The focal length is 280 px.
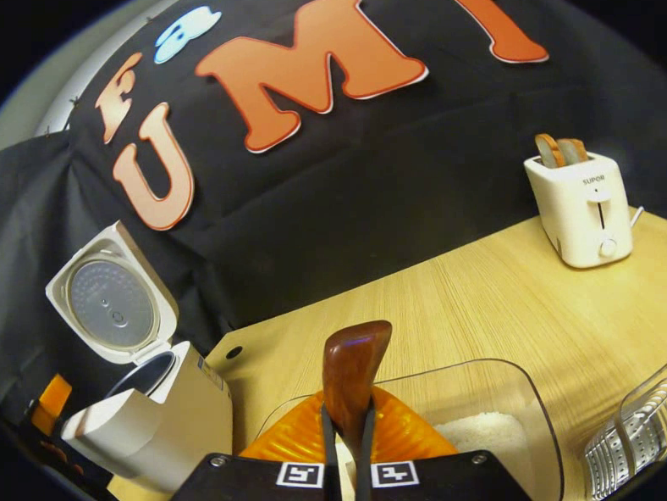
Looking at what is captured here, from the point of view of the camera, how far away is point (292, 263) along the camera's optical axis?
63.2cm

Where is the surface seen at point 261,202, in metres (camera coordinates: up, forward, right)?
(0.119, 0.564, -0.153)

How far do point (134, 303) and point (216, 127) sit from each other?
0.423 meters

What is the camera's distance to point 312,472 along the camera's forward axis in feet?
0.182

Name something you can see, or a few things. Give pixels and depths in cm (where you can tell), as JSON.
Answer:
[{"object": "clear rice container", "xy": [529, 418]}, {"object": "wooden spoon", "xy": [353, 367], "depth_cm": 9.4}]

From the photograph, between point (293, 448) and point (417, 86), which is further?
point (417, 86)

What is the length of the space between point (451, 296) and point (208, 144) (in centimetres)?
60.3

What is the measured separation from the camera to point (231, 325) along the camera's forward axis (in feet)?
2.588

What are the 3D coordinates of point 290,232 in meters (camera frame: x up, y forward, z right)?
(0.045, 0.593, -0.094)

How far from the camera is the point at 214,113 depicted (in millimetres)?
473

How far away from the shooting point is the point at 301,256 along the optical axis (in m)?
0.620

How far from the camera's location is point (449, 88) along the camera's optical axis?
384mm

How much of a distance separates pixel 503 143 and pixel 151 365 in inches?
30.79

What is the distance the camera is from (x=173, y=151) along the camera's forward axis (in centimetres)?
52.9

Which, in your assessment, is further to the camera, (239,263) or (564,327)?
(239,263)

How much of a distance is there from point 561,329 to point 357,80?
0.547m

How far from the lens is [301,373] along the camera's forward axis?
44.8 centimetres

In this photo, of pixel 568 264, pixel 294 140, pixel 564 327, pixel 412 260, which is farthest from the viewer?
pixel 412 260
